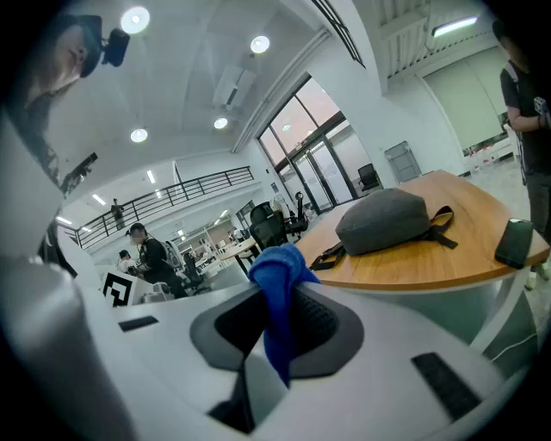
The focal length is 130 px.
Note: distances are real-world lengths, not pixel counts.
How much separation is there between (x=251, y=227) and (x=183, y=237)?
581.8 cm

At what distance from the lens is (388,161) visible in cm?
257.6

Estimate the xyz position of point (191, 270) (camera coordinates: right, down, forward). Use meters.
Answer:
(-2.157, 1.399, 2.842)

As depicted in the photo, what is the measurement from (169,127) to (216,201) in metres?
3.772

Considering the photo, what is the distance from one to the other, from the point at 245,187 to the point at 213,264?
12.226 feet

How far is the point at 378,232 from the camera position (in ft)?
1.105

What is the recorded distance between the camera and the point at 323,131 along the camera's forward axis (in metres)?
3.764

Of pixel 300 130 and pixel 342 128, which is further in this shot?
pixel 300 130

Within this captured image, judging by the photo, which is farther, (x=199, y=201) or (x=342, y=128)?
(x=199, y=201)

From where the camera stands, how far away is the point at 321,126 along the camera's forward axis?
3.725m

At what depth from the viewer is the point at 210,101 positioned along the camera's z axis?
3787 mm

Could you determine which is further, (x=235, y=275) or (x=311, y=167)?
(x=311, y=167)

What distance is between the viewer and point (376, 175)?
2.990 meters

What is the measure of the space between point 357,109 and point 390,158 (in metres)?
1.568

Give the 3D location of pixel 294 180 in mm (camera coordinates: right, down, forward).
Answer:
(811, -1545, 5488)

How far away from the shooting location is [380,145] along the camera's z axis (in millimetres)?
2599

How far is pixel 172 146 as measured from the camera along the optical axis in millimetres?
4311

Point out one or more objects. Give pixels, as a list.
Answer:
- cloth (278, 283)
